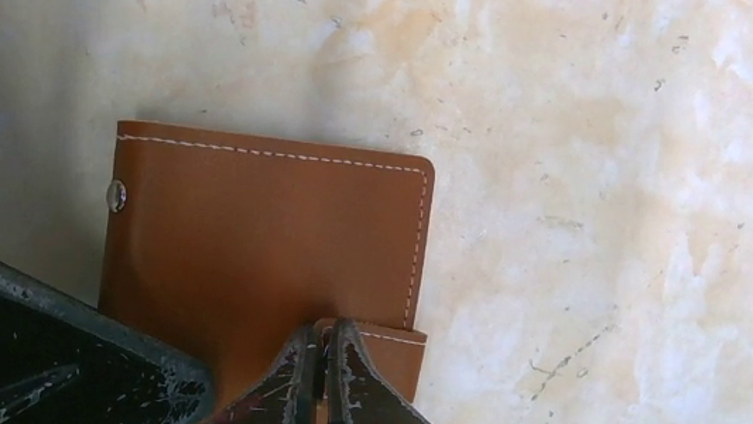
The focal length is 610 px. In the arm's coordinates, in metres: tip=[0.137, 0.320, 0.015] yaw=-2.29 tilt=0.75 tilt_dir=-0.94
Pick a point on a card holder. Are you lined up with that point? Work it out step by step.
Card holder: at (259, 239)
Spot straight below the gripper: (308, 318)
Gap right in the picture ≈ -0.015 m
Gap up in the picture ≈ 0.024 m
Picture right, in the arm's axes = (cos(yaw), sin(yaw)) = (cos(-2.29), sin(-2.29)) = (-0.659, -0.752)
Picture up, in the arm's axes = (-sin(yaw), cos(yaw)) = (0.752, -0.659)
Move = gap right * picture right + gap up * picture up = -0.015 * (-0.659, -0.752) + 0.024 * (0.752, -0.659) = (0.028, -0.005) m
New position = tip + move = (0.137, 0.320) + (0.028, -0.005) = (0.165, 0.315) m
Length of the move = sqrt(0.028^2 + (-0.005)^2) = 0.028 m
Lined up (within 0.02 m)? 0.028 >= 0.02, so no
